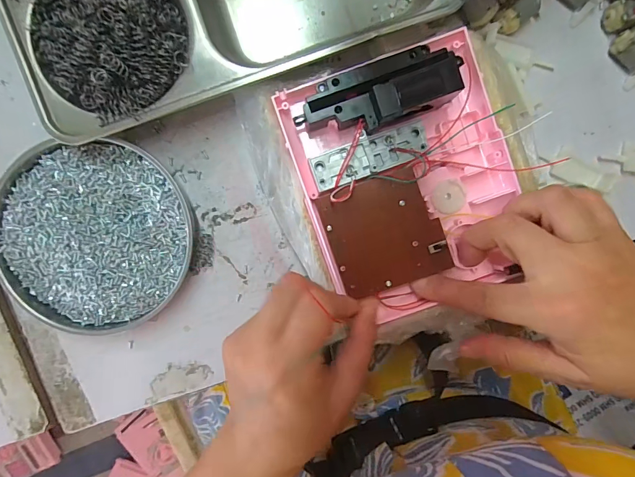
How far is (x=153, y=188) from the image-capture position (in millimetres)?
258

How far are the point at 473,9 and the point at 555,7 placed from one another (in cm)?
7.0

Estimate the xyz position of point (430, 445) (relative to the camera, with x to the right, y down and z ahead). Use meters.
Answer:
(0.079, 0.144, 0.258)

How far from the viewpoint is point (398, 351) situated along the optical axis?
0.330 m

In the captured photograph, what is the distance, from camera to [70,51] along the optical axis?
22.7 centimetres

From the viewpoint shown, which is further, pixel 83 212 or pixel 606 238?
pixel 83 212

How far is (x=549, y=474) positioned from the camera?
0.171 m

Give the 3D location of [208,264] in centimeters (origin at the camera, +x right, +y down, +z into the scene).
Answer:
(-8.3, 2.0, 28.3)

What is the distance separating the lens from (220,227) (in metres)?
0.282

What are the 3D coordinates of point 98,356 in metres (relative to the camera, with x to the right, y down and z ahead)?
(-0.172, 0.093, 0.291)

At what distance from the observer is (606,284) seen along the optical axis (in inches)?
7.52

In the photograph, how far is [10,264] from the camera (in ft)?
0.848

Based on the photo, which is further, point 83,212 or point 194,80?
point 83,212

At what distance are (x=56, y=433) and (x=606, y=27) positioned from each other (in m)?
1.279

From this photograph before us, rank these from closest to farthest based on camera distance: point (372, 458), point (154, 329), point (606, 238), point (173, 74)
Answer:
point (606, 238) < point (173, 74) < point (372, 458) < point (154, 329)

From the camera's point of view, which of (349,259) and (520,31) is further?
(520,31)

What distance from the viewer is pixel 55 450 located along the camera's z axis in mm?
945

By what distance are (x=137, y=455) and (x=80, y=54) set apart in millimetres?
1033

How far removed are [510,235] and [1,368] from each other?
1.206 feet

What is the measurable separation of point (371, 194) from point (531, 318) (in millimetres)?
117

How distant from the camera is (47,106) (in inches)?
9.20

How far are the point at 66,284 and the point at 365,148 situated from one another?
22.8cm

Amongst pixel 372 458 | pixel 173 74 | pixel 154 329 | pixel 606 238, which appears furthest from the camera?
pixel 154 329
